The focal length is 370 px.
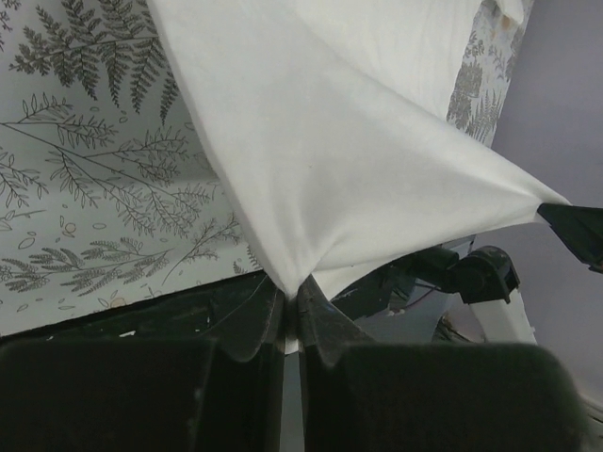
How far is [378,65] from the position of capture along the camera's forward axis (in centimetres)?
37.9

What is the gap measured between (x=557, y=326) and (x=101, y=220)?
0.851 metres

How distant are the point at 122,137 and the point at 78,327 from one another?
0.130 m

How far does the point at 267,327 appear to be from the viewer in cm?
8.4

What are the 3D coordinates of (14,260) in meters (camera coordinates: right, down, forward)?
(-0.157, 0.017, 0.205)

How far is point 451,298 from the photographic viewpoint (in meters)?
0.861

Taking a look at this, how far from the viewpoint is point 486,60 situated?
0.584 m

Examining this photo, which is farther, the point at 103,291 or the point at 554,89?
the point at 554,89

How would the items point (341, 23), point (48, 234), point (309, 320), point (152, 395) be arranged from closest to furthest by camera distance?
point (152, 395) < point (309, 320) < point (48, 234) < point (341, 23)

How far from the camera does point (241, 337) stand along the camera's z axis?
7.7 centimetres

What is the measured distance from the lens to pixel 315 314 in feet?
0.305

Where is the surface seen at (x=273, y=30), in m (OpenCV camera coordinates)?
(-0.015, -0.147, 0.271)

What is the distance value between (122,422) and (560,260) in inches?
34.39

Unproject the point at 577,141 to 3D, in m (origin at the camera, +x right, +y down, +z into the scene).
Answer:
(0.518, -0.161, 0.668)

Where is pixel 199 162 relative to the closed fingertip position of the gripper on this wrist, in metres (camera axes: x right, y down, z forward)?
(-0.067, -0.067, 0.119)

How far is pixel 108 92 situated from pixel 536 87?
76.6 centimetres

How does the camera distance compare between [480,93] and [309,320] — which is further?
[480,93]

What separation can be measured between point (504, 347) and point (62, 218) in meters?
0.240

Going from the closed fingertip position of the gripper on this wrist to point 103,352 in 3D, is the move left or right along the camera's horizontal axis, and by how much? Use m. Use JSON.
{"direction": "left", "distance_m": 0.016}

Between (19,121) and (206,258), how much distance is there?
15.5 centimetres

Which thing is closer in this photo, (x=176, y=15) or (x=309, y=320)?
(x=309, y=320)

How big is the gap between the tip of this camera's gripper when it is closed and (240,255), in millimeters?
185

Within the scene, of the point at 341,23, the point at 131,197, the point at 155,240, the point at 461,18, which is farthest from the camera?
the point at 461,18

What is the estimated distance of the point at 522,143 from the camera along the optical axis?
2.376 feet

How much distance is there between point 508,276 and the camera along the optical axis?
51.8cm

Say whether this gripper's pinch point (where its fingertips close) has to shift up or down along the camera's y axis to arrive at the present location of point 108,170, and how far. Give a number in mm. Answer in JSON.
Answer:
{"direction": "up", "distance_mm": 54}

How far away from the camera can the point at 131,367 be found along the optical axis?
0.032 m
